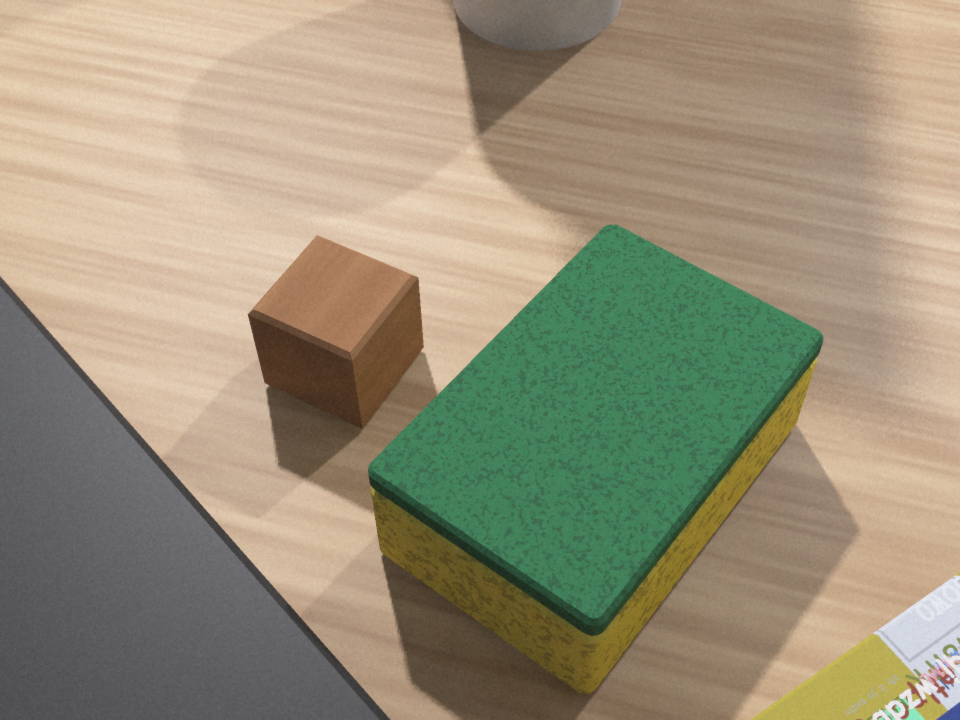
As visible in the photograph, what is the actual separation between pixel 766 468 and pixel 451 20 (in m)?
0.182

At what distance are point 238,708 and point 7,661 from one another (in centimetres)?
4.7

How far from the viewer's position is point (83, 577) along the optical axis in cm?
25.3

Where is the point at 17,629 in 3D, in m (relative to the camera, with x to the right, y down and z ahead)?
(-0.092, 0.054, 0.246)

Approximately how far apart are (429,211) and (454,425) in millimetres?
100

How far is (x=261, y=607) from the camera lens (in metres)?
0.249

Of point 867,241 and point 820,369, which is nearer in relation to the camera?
point 820,369

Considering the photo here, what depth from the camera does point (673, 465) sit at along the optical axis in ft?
0.798

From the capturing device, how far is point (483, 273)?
1.049ft

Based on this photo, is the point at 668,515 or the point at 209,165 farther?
the point at 209,165

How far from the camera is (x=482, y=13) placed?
370 mm

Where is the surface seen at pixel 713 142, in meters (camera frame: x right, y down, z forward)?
(0.066, -0.061, 0.349)

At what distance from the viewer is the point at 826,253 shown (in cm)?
32.3

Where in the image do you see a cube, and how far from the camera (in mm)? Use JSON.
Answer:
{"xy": [338, 330], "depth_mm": 272}

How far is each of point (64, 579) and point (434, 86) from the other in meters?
0.183

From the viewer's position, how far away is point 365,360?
27.5 centimetres

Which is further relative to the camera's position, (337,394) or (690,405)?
(337,394)

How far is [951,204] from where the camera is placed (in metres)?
0.333
